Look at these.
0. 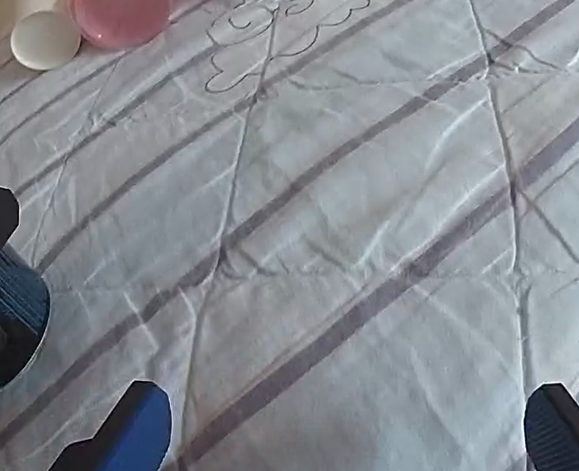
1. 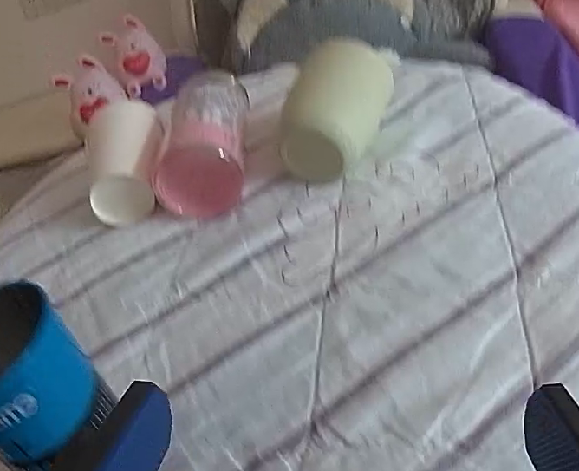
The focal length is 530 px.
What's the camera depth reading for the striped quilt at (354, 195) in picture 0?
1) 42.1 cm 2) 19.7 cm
2

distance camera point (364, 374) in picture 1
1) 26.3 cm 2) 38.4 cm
1

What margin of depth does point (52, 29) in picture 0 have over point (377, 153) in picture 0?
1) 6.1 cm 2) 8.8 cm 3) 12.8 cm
3

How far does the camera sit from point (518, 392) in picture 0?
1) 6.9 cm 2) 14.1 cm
2

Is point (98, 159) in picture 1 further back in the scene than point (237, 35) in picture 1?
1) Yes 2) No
2

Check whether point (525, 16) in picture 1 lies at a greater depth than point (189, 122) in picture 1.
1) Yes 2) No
1

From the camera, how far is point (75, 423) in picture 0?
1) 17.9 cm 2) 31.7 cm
1

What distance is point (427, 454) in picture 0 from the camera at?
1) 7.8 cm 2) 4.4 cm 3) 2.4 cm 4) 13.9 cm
4

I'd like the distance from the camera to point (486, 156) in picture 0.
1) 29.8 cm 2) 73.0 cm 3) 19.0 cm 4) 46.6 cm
3

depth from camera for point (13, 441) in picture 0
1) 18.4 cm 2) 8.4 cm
1

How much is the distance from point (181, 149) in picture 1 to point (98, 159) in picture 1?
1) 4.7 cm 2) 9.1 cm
2

